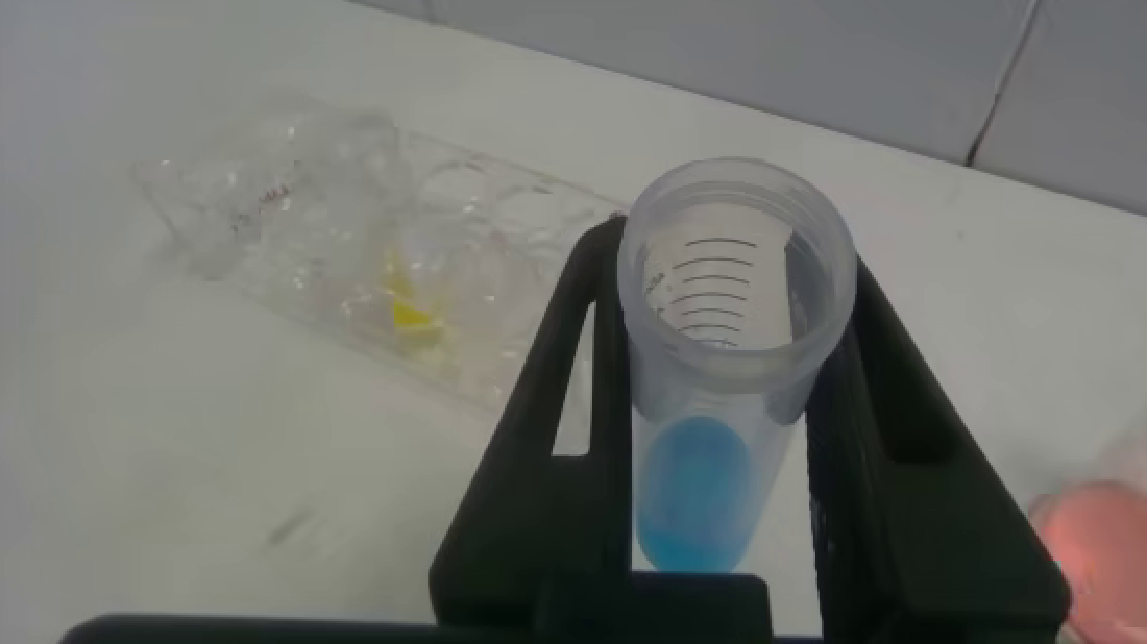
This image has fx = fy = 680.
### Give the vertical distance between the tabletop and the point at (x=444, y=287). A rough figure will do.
5 cm

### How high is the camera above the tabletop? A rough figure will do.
26 cm

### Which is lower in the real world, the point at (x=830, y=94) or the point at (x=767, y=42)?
the point at (x=830, y=94)

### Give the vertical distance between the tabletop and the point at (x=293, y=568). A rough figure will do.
0 cm

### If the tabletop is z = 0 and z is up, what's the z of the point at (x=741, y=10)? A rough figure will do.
7 cm

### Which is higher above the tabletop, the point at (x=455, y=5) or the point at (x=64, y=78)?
the point at (x=455, y=5)

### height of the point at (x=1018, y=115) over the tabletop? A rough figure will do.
4 cm

